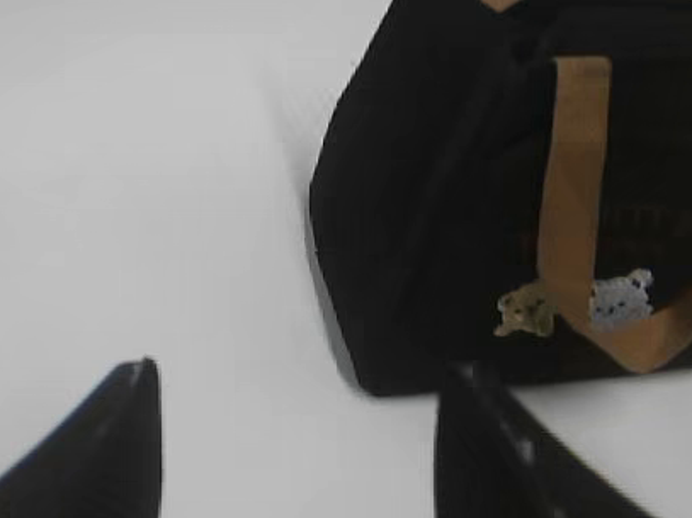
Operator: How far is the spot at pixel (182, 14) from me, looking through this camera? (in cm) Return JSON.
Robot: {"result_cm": 66.3}
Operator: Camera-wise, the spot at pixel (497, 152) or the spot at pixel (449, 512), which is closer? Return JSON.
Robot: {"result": "spot at pixel (449, 512)"}
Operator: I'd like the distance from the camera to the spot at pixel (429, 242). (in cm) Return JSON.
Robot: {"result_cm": 38.1}
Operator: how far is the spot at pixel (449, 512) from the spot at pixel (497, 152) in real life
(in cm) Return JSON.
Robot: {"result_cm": 25.7}
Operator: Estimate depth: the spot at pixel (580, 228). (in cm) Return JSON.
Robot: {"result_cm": 37.8}
